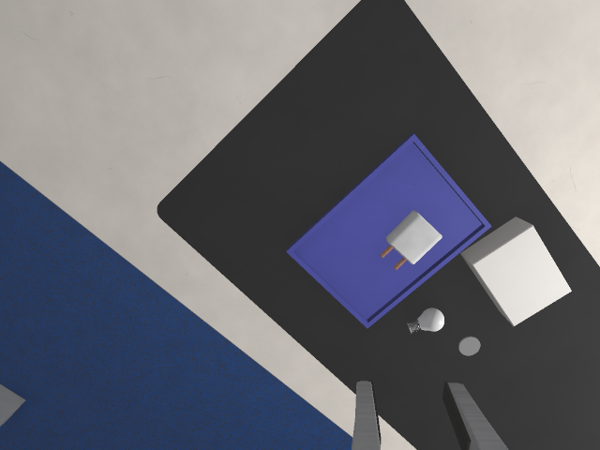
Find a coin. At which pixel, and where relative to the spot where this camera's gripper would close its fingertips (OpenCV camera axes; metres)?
(469, 346), offset (0.152, 0.080, 0.254)

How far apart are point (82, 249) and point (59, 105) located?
3.209 feet

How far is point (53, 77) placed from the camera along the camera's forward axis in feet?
1.063

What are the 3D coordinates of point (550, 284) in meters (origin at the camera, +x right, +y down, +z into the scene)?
(0.241, 0.057, 0.308)

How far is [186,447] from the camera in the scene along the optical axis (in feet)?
4.527

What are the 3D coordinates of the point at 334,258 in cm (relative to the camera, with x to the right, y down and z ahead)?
(3.6, 3.3, 34.7)

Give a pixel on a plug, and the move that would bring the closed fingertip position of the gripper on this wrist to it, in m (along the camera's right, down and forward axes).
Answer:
[412,238], offset (0.071, -0.041, 0.208)

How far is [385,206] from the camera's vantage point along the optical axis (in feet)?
1.077

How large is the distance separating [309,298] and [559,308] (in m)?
0.270

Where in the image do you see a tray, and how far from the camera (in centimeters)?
(367, 226), 33.5 centimeters

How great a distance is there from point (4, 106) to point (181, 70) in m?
0.158

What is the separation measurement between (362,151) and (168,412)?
137.2 cm

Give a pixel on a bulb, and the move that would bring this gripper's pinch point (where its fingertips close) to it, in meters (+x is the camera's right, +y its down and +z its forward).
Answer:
(428,321), offset (0.096, 0.043, 0.228)

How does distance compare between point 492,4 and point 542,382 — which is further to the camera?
point 542,382

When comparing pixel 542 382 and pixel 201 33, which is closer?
pixel 201 33

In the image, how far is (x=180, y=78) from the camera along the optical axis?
1.034ft

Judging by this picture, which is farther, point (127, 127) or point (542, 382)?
point (542, 382)

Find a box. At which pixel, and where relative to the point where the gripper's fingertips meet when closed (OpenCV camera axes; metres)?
[517, 270], offset (0.169, -0.011, 0.195)

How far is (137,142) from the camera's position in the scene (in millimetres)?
334

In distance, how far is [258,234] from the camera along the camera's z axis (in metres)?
0.350

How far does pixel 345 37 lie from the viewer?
293 mm

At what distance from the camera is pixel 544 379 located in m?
0.373
